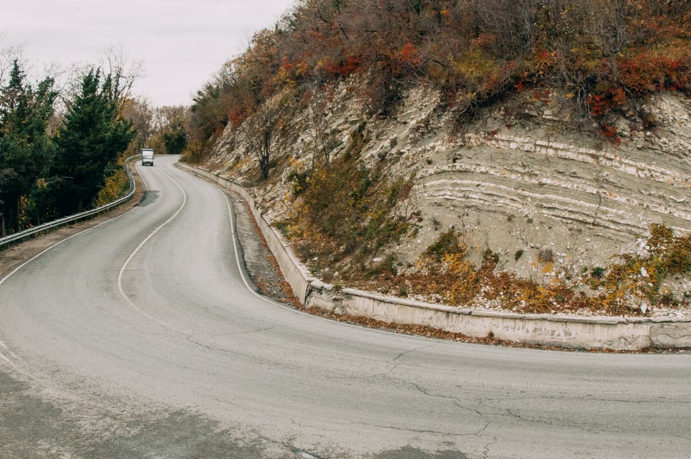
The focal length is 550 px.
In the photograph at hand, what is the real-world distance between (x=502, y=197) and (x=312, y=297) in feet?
20.6

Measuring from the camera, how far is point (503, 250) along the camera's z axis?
15195 mm

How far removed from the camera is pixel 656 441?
23.4 ft

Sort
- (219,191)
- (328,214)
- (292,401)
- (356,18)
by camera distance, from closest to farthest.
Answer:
(292,401)
(328,214)
(356,18)
(219,191)

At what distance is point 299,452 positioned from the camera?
7.07 m

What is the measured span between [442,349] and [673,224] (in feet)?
22.9

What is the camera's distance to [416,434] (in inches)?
295

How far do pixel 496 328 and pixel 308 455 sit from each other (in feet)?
22.5

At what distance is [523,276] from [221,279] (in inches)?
404

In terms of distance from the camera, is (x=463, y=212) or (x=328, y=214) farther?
(x=328, y=214)

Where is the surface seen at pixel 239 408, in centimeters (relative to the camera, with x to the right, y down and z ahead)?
(-159, 268, 846)

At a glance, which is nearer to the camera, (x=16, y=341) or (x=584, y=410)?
(x=584, y=410)

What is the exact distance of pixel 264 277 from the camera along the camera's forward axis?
20469 millimetres

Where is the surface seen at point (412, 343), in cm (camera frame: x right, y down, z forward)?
(146, 246, 1215)

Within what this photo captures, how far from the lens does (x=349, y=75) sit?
31326mm

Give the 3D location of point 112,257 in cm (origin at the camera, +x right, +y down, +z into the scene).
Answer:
(-952, 112, 2256)

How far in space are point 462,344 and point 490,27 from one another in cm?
1296

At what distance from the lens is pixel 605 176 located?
15.0 meters

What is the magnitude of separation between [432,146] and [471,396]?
11.9m

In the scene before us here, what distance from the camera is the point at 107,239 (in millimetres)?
26948

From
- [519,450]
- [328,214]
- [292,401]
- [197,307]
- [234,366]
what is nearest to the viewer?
[519,450]

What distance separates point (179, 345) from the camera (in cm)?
1184

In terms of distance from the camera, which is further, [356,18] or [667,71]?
[356,18]
